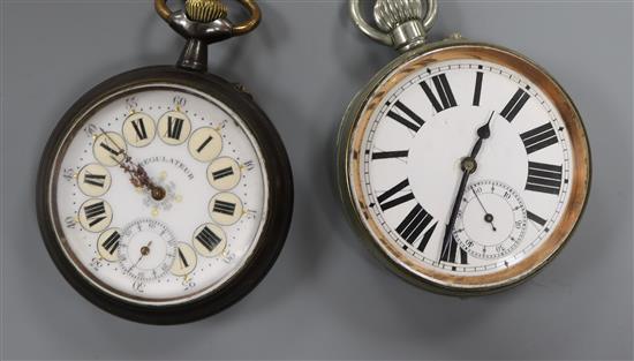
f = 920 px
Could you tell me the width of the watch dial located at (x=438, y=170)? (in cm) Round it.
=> 6 cm
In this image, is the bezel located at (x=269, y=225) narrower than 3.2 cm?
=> No
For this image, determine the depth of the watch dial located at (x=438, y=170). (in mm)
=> 238 mm
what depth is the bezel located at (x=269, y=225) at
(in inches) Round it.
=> 9 in
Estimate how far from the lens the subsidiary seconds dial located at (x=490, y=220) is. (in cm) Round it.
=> 24 cm
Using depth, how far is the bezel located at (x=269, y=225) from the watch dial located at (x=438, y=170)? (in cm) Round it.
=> 5 cm
